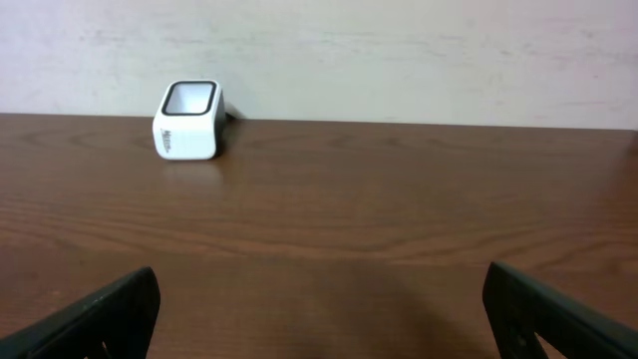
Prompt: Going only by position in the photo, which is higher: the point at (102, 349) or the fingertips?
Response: The fingertips.

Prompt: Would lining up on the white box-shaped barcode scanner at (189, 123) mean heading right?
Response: No.

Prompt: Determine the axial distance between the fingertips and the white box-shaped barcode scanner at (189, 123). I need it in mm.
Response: 366 millimeters.

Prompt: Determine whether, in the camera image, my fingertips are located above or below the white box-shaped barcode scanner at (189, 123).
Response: Below.

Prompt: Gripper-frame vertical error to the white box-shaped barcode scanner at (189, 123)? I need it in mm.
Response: 45 millimeters down.

